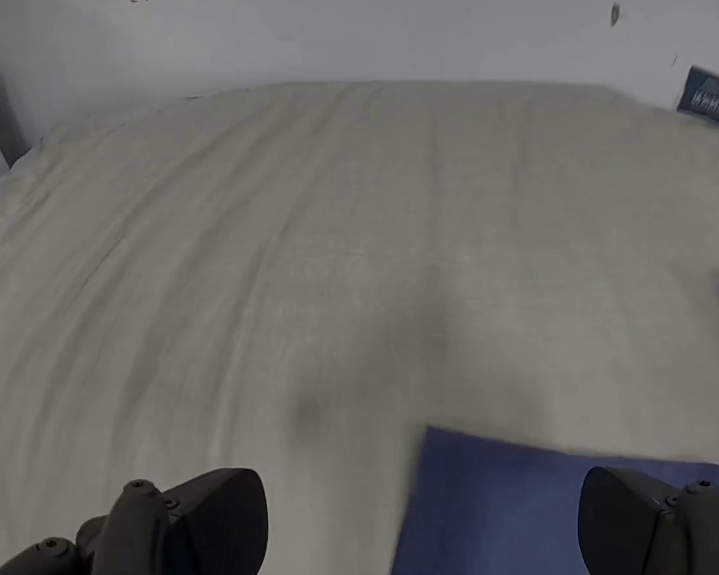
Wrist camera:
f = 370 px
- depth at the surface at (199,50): 25.2 inches
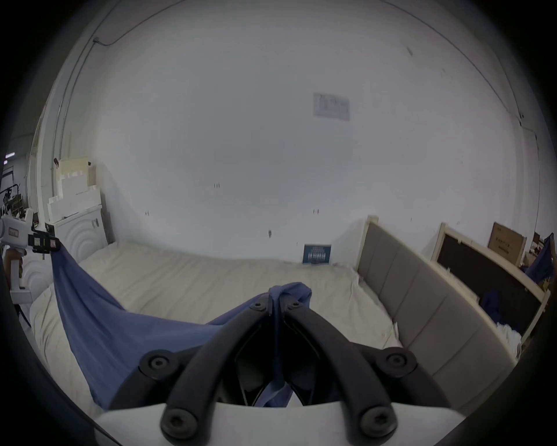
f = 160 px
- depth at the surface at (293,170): 35.4 inches
